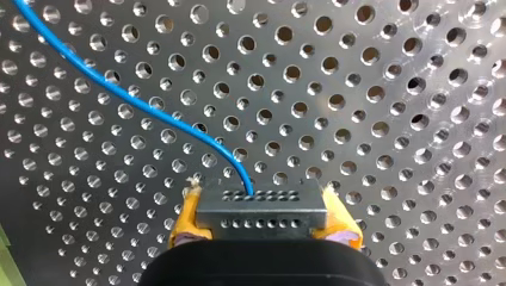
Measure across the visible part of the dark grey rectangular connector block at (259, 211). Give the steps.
True size ~ 3.9 cm
Edge pixels: (197, 214), (324, 209)
Size in pixels = sqrt((324 - 197)**2 + (214 - 209)**2) = 127 px
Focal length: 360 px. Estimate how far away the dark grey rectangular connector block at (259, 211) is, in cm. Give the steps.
Depth = focal length * true size / size in pixels = 360 * 3.9 / 127 = 11.1 cm
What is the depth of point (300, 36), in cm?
18.4
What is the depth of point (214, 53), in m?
0.20
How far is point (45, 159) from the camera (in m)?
0.23
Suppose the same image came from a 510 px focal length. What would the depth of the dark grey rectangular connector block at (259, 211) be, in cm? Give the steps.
Depth = focal length * true size / size in pixels = 510 * 3.9 / 127 = 15.7 cm
